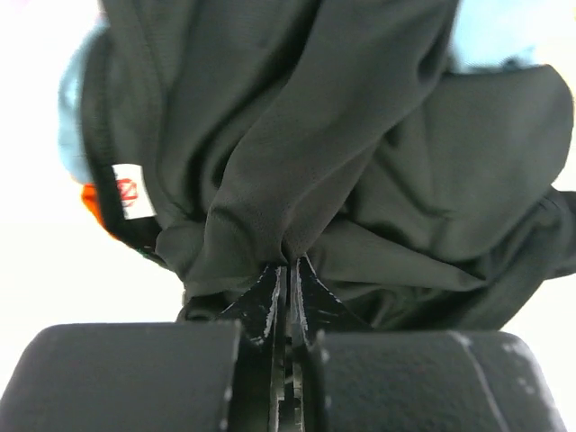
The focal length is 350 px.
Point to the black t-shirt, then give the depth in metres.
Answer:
(297,135), 0.131 metres

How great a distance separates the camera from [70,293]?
0.253 meters

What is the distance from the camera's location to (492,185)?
0.162 meters

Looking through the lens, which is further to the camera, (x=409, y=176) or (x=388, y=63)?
(x=409, y=176)

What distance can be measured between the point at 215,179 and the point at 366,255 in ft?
0.248

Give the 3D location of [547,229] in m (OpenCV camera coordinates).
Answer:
(0.130, 0.006, 0.178)

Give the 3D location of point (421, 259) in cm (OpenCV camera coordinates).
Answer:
(6.0, 2.0, 16.6)

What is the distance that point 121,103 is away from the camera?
6.22 inches

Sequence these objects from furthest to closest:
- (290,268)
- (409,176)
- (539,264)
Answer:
(539,264) → (409,176) → (290,268)

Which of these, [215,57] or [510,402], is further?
[215,57]

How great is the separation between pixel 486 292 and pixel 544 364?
0.211 metres

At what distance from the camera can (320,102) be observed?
5.16 inches

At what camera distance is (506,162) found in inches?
6.29

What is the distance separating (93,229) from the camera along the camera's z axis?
25.2 cm

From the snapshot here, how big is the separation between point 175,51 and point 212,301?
10.8 cm

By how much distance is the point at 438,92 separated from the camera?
152 mm

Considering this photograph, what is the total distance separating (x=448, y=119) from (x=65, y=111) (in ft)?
0.584

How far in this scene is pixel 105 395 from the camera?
0.030 meters
